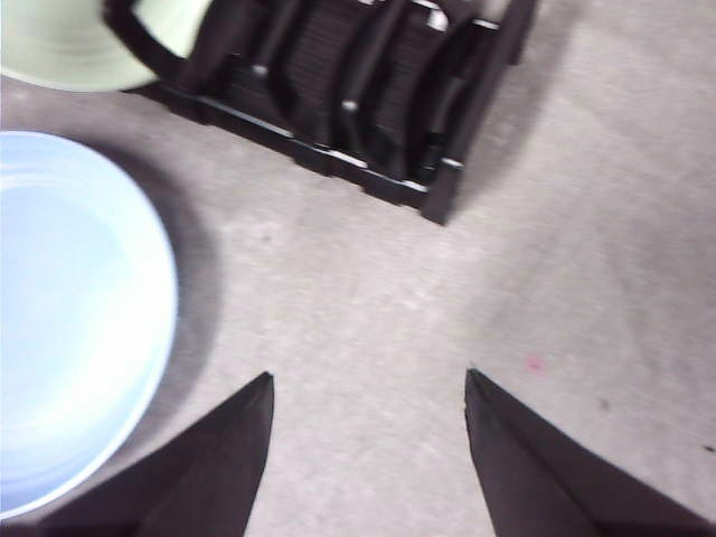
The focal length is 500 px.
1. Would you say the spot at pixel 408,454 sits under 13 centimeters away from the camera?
No.
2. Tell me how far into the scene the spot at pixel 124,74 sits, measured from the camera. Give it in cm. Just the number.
26.5
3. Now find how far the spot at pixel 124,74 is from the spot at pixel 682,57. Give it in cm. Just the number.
30.9
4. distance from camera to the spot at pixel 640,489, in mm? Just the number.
72
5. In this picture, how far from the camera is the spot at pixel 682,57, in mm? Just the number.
289
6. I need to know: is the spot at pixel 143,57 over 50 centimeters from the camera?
No.
